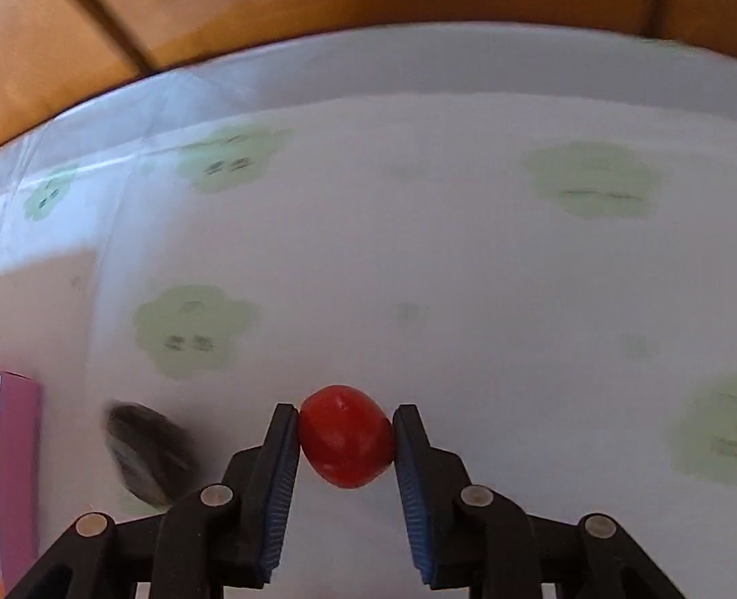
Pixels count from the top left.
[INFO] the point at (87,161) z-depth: 9.5 inches
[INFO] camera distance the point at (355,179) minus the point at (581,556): 4.9 inches
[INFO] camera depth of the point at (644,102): 6.6 inches
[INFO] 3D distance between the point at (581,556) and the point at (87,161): 13.4 inches
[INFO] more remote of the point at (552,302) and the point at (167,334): the point at (167,334)
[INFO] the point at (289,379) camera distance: 6.4 inches
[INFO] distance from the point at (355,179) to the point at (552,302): 4.0 inches
